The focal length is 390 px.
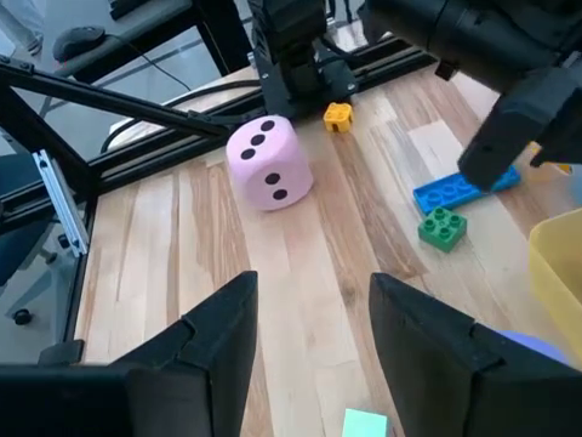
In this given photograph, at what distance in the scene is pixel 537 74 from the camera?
181 mm

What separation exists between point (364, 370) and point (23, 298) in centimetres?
176.1

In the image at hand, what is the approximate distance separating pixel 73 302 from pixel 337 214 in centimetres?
35.0

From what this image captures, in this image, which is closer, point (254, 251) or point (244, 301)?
point (244, 301)

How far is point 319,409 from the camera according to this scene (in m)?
0.331

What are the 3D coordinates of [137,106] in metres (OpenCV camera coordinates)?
(-0.199, -0.145, 0.505)

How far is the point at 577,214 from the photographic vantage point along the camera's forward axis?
11.62 inches

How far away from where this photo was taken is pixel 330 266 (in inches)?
16.01

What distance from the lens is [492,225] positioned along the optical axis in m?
0.378

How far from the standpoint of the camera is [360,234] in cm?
41.7

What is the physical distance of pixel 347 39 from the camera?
0.632 metres

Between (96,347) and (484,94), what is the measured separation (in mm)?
542

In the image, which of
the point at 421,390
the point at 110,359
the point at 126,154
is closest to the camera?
the point at 421,390

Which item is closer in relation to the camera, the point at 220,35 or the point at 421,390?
the point at 421,390

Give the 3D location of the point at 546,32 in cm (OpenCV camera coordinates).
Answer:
(12.9, -9.4, 20.3)

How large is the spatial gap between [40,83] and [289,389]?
17.39 inches

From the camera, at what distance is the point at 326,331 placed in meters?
0.367

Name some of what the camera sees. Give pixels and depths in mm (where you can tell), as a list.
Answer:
- green block [441,228]: 370 mm
- blue block [466,188]
